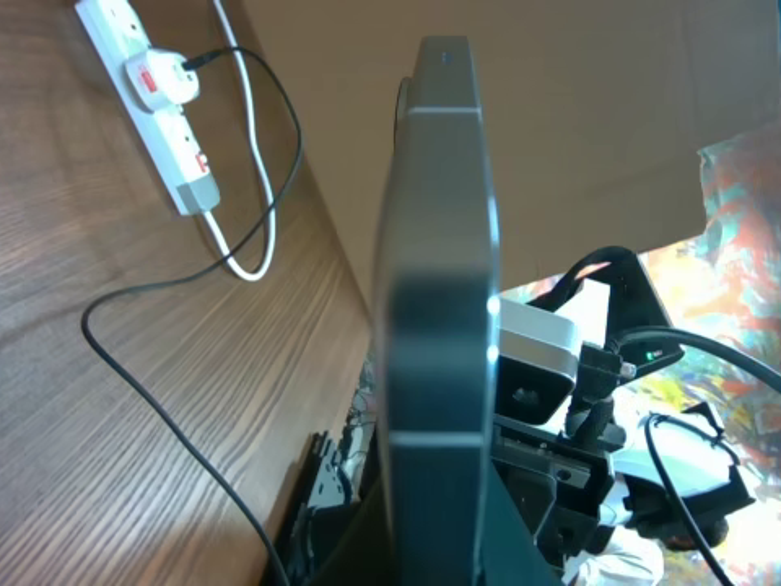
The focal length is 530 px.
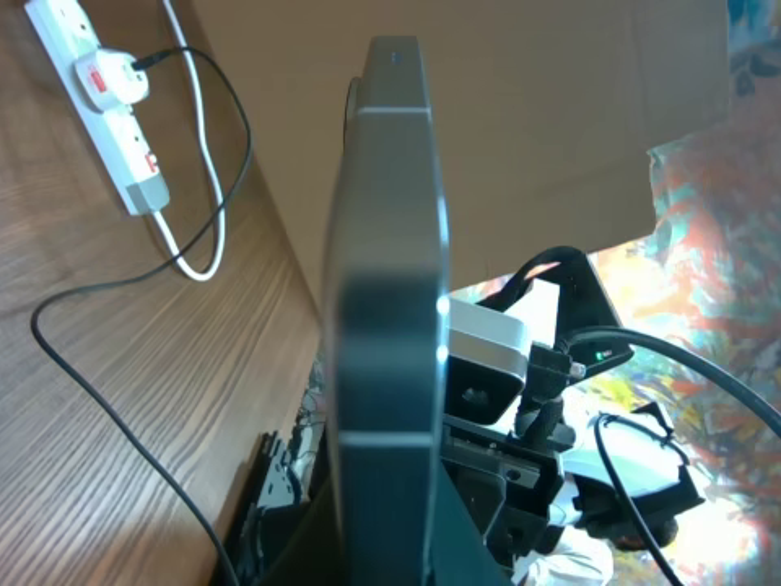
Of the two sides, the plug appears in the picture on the left.
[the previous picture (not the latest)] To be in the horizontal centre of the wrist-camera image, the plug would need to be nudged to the right.
